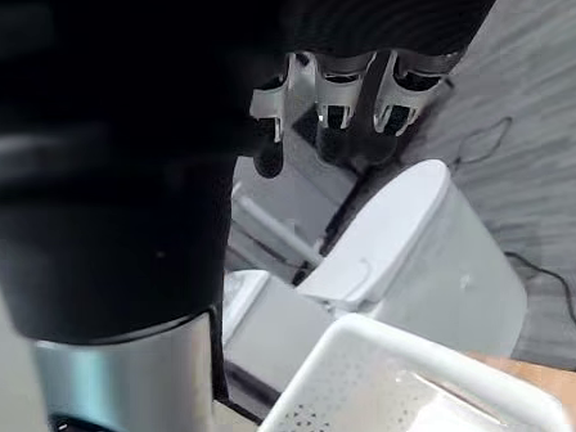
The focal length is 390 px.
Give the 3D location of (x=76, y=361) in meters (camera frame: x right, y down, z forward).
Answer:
(-0.033, 0.023, 0.059)

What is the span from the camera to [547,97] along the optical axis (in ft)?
5.039

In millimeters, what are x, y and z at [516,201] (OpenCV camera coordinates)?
(733, -45, 1266)

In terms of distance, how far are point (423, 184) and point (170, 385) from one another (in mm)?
964

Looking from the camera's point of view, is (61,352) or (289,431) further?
(289,431)

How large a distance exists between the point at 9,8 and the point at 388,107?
0.372 ft

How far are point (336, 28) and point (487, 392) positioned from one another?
0.804 ft

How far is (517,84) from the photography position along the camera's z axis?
71.18 inches

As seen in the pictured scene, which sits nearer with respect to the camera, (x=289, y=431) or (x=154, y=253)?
(x=154, y=253)

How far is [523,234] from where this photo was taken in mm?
1139

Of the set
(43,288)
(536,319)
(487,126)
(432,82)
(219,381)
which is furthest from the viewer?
(487,126)

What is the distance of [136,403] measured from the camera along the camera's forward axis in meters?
0.062

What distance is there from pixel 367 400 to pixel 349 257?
24.15 inches

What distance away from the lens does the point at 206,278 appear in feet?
0.225

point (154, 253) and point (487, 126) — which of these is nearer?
point (154, 253)

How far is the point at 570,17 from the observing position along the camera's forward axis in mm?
1802

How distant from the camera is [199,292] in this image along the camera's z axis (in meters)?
0.068

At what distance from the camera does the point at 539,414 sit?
0.683ft

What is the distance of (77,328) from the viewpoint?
0.192ft

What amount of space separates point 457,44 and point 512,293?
3.388 ft

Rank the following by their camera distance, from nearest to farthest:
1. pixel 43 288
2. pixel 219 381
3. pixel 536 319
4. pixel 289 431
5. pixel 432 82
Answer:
pixel 43 288
pixel 219 381
pixel 432 82
pixel 289 431
pixel 536 319

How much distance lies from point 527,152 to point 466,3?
1554 millimetres

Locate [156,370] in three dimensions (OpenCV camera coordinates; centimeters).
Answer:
(-2.2, 2.6, 6.4)
